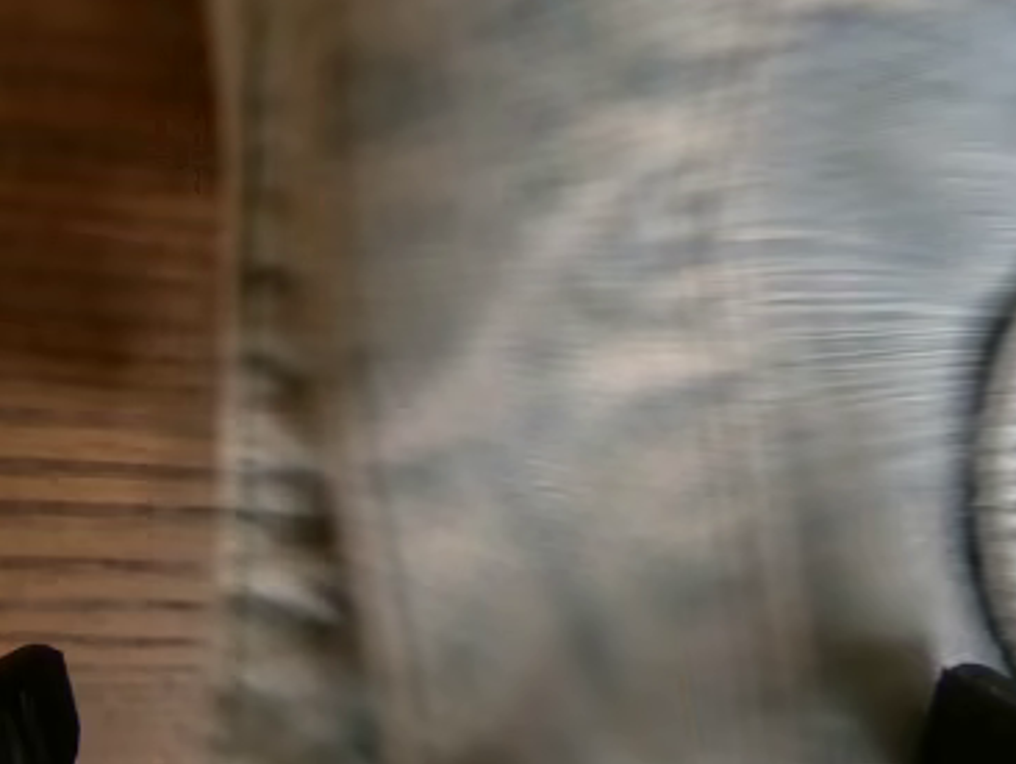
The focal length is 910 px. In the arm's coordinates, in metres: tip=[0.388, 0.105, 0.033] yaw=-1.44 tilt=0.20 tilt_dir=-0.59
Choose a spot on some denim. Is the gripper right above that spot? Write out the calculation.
Denim: pixel (809, 204)
Where the gripper would land: (463, 525)
Gap right in the image ≈ 0.049 m
Gap up in the image ≈ 0.046 m
Image right, in the arm's axes = (cos(yaw), sin(yaw)) = (cos(-1.44), sin(-1.44)) = (0.130, -0.991)
Image up, in the arm's axes = (-sin(yaw), cos(yaw)) = (0.991, 0.130)
Move = gap right × image right + gap up × image up = 0.049 × (0.130, -0.991) + 0.046 × (0.991, 0.130) = (0.052, -0.043) m
Target = tip + move = (0.388, 0.105) + (0.052, -0.043) = (0.440, 0.062) m
Distance to move = √(0.052² + (-0.043)²) = 0.067 m
Lined up (within 0.02 m)? 0.067 ≥ 0.02, so no
